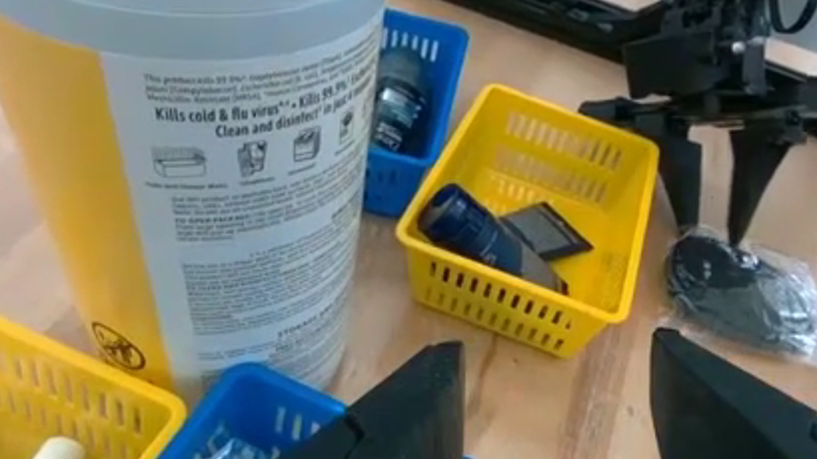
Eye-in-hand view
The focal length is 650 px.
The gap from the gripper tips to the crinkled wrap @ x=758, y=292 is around 12.8 in.
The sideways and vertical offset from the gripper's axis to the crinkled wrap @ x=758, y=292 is 6.0 in to the right and 4.3 in down.
